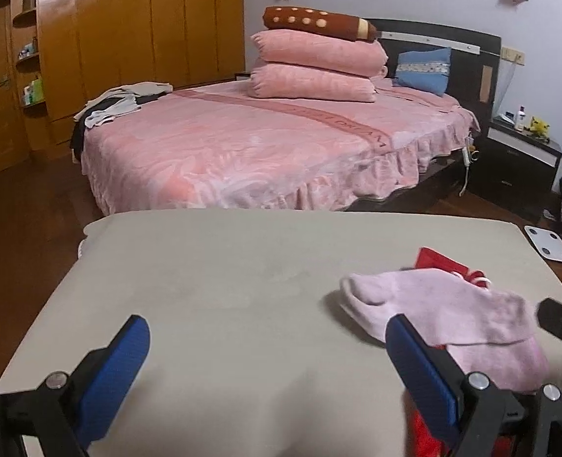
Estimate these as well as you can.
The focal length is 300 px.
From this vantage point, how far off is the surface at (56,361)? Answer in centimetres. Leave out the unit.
17.6
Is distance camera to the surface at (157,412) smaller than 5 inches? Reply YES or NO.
NO
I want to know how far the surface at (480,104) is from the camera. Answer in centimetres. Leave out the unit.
157.7
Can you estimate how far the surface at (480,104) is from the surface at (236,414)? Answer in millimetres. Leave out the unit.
2188
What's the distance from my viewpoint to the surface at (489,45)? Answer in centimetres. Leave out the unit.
136.8
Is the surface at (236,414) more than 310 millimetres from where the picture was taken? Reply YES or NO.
NO
